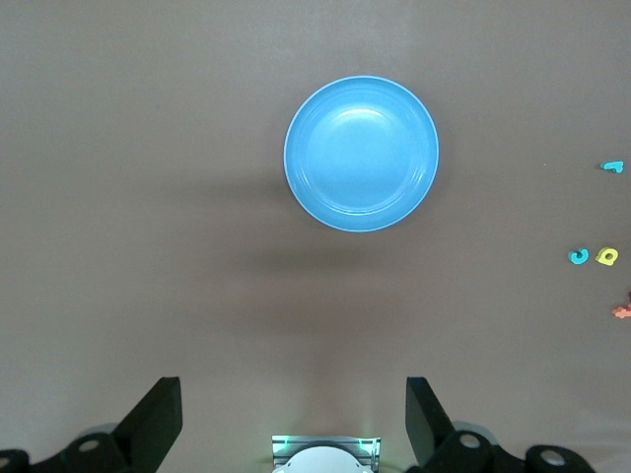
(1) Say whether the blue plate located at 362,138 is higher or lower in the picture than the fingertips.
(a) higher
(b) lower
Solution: a
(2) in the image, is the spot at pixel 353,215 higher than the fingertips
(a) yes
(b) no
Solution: a
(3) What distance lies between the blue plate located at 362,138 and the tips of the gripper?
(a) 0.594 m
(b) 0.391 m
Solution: b
